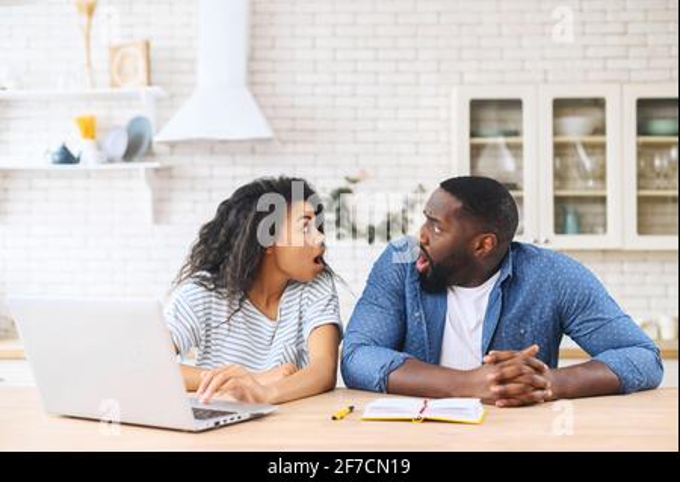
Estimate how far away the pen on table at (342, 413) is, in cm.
194.8
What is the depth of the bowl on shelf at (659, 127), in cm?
476.6
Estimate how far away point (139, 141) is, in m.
4.895
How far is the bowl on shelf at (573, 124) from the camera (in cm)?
477.0
